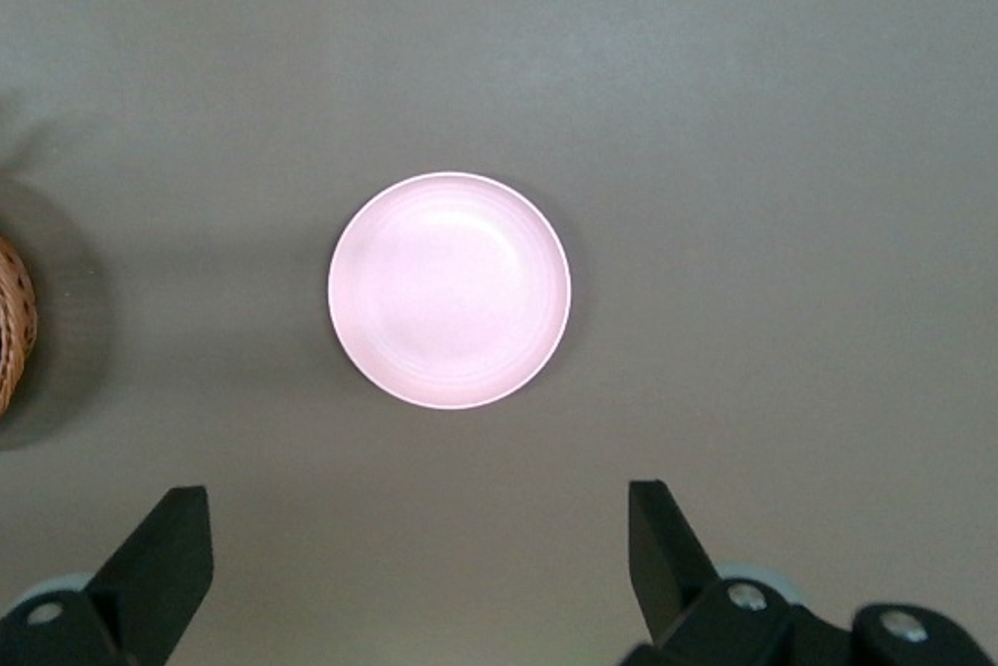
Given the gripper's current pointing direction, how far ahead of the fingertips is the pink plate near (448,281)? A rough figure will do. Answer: Roughly 42 centimetres ahead of the tips.
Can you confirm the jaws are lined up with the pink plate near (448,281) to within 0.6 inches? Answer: Nope
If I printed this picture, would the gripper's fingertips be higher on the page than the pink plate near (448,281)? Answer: Nope.
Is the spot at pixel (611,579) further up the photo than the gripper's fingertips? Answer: Nope.
